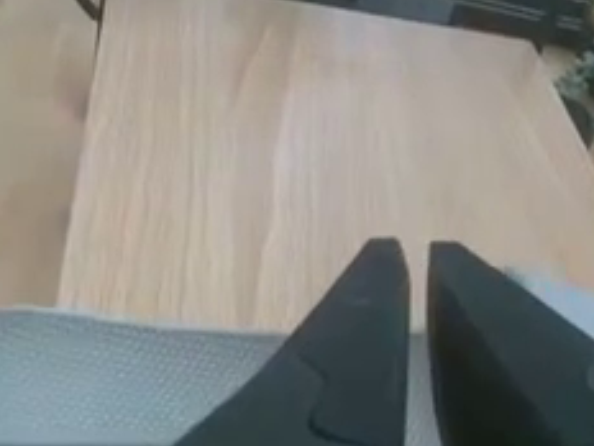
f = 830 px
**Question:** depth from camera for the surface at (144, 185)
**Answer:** 26.2 cm

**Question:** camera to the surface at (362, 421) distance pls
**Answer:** 6.4 cm

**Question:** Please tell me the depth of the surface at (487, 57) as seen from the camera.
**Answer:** 36.7 cm

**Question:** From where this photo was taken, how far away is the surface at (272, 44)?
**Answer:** 33.3 cm

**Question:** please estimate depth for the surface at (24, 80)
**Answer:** 51.1 cm

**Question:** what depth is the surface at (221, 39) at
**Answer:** 32.8 cm

